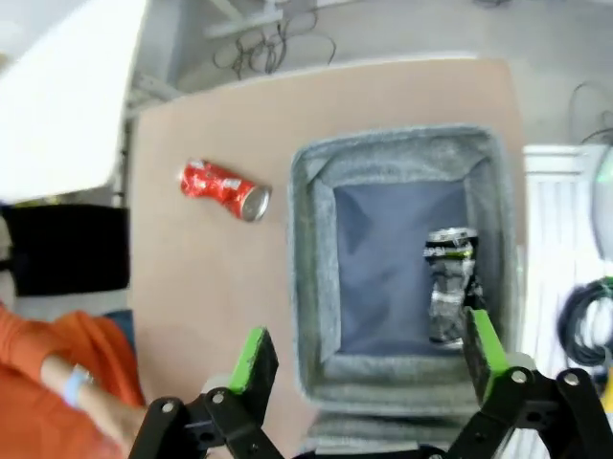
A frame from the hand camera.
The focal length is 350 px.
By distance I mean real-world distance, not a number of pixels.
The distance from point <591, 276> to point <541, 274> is 0.092 m.
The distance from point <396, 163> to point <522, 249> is 0.180 m.
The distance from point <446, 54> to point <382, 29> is 0.314 m.
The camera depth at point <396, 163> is 0.388 m.
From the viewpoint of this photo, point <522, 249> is 0.347 m away.
